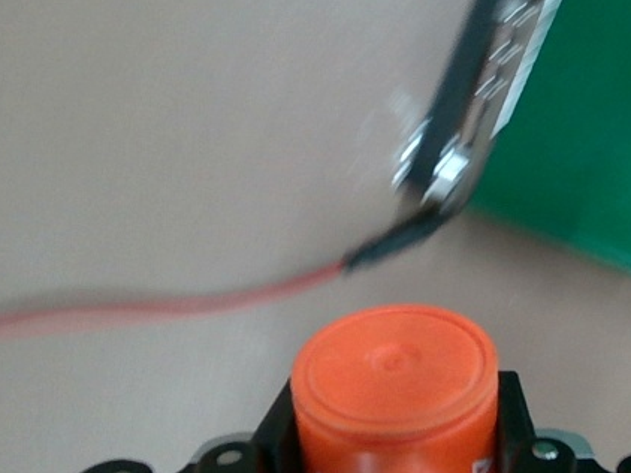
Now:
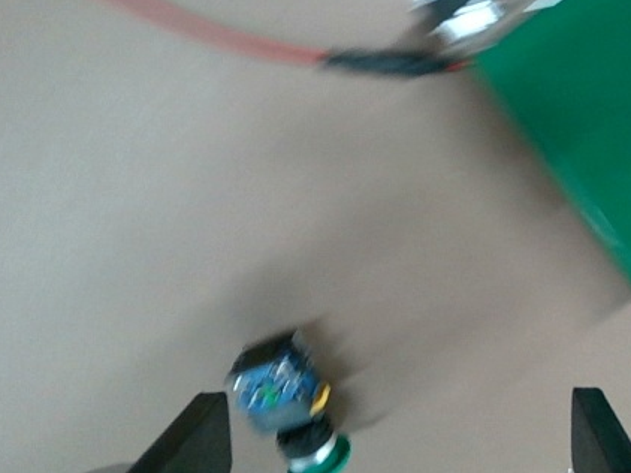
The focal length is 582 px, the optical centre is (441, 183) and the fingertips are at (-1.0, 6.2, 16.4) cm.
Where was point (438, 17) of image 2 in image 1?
[421, 183]
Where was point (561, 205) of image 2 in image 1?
[621, 278]
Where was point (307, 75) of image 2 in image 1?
[338, 285]
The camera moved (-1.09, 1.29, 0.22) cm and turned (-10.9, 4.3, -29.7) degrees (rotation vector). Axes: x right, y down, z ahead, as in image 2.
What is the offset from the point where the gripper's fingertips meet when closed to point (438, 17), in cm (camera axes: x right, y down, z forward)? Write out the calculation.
Same point in image 1: (421, 183)
Lens distortion: small
Without the rotation = (421, 183) rotated by (10.9, -4.3, 29.7) degrees = (409, 54)
Shift in y = 54 − 17 = 37 px
Pixels from centre = 54 − 183 = -129 px
Depth = (focal length × move down − pixels from centre × move ahead) ÷ shift = (582 × 1.29 − (-129) × 0.22) ÷ 37 = (750.78 − (-28.38)) ÷ 37 = 779.16 ÷ 37 = 21.1 cm
Right of the camera = (x − centre x) × depth ÷ focal length = (438 − 441) × 21.1 ÷ 582 = -0.1 cm
Down from the camera = (y − centre y) × depth ÷ focal length = (17 − 183) × 21.1 ÷ 582 = -6.0 cm
Offset = (right, down, depth) − fingertips = (-0.1, -6.0, 21.1) − (-1.0, 6.2, 16.4) = (0.9, -12.2, 4.7) cm
Would the fingertips close on that exact spot? no
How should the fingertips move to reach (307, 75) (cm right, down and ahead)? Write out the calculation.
Same point in image 1: (338, 285)
Lens distortion: small
Without the rotation = (338, 285) rotated by (10.9, -4.3, 29.7) degrees = (285, 103)
Shift in y = 103 − 75 = 28 px
Pixels from centre = 103 − 183 = -80 px
Depth = (focal length × move down − pixels from centre × move ahead) ÷ shift = (582 × 1.29 − (-80) × 0.22) ÷ 28 = (750.78 − (-17.6)) ÷ 28 = 768.38 ÷ 28 = 27.4 cm
Right of the camera = (x − centre x) × depth ÷ focal length = (307 − 441) × 27.4 ÷ 582 = -6.3 cm
Down from the camera = (y − centre y) × depth ÷ focal length = (75 − 183) × 27.4 ÷ 582 = -5.1 cm
Offset = (right, down, depth) − fingertips = (-6.3, -5.1, 27.4) − (-1.0, 6.2, 16.4) = (-5.3, -11.3, 11.0) cm
Would the fingertips close on that exact spot? no
